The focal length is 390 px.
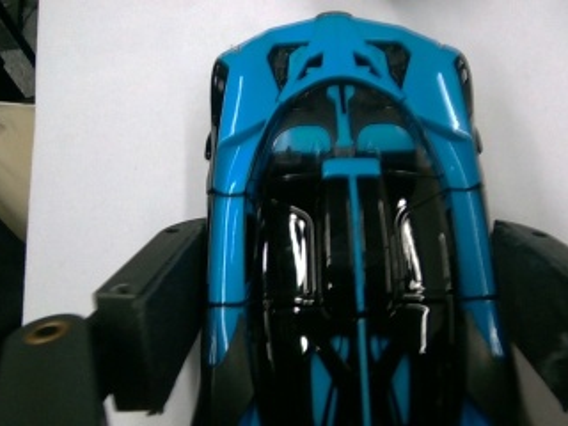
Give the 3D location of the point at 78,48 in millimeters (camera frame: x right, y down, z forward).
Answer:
(-73, -58, 142)

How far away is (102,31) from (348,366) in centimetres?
14.2

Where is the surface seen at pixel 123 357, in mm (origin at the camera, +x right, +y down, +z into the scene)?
(-26, 24, 65)

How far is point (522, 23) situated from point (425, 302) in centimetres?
11.9

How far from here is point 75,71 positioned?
0.138 m

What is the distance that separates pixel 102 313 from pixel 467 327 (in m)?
0.066

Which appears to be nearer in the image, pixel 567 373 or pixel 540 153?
pixel 567 373

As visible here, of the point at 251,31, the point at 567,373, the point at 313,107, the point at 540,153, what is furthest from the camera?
the point at 251,31

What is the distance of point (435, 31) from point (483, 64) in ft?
0.069

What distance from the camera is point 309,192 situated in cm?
8.1

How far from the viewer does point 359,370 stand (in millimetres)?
72

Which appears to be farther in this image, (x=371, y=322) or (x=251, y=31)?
(x=251, y=31)

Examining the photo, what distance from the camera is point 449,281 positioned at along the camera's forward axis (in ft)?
0.247

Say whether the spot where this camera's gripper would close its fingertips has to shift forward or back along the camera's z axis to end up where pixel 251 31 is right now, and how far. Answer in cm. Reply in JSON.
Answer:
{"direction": "forward", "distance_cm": 2.8}

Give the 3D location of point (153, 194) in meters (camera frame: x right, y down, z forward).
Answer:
(-0.039, -0.006, 0.120)

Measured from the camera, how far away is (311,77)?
0.292ft

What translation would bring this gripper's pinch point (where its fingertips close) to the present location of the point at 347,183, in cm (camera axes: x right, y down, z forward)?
(-0.3, -1.3, -3.1)

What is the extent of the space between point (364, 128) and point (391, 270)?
3.2cm

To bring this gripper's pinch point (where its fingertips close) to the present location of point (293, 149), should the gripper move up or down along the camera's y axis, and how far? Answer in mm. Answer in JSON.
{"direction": "up", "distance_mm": 20}

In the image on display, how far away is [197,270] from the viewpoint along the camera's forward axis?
0.084m

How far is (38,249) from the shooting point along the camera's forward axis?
0.117 metres

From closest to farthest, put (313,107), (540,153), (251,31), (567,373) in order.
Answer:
(567,373), (313,107), (540,153), (251,31)

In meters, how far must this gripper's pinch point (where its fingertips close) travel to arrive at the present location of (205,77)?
0.072

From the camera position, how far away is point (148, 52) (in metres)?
0.139

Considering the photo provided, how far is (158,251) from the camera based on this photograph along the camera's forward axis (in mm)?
78

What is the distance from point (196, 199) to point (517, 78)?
0.372 feet

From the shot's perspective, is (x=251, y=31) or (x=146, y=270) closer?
(x=146, y=270)
